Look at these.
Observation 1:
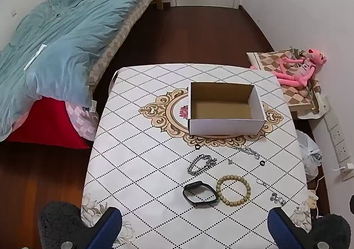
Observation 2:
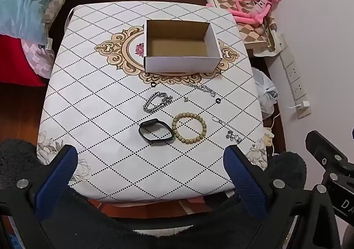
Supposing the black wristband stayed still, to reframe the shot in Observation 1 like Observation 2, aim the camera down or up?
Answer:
Down.
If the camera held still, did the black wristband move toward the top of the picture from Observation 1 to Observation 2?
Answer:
Yes.
